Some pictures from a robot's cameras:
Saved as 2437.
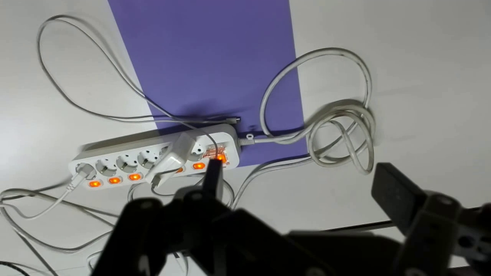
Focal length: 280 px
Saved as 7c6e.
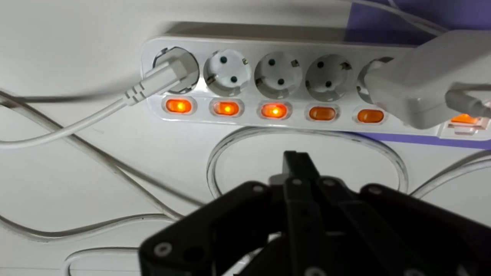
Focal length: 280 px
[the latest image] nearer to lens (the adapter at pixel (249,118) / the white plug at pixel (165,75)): The white plug
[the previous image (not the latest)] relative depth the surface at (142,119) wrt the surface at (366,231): -0.099 m
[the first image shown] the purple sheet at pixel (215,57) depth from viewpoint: 0.443 m
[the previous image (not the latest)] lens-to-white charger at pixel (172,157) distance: 0.398 m
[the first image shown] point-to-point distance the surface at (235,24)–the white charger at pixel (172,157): 0.217 m
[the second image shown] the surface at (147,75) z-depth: 0.218 m
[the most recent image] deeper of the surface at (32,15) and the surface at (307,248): The surface at (32,15)
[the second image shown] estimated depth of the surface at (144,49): 0.227 m
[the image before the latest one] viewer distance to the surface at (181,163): 0.403 m
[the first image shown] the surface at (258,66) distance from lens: 0.447 m
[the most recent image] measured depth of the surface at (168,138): 0.302 m
